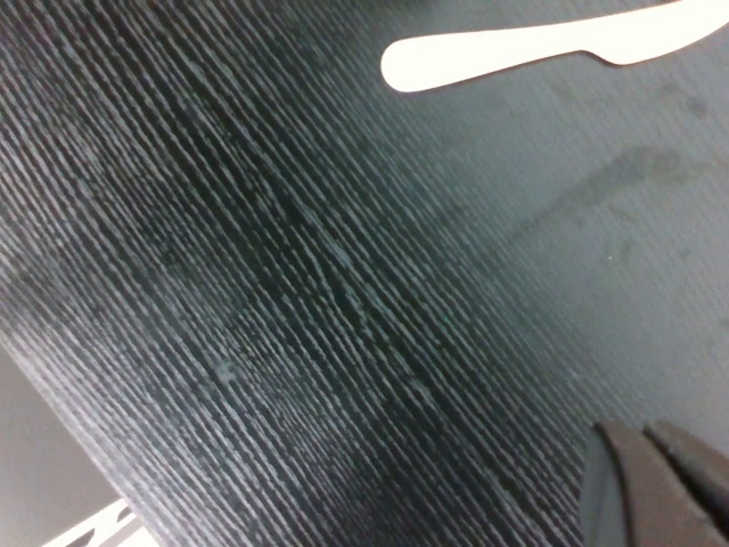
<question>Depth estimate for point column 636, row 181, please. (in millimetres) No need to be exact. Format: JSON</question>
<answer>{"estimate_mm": 331}</answer>
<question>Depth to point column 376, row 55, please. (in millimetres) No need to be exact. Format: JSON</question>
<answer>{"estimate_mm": 318}</answer>
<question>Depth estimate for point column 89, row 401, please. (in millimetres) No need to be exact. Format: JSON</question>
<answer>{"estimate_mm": 303}</answer>
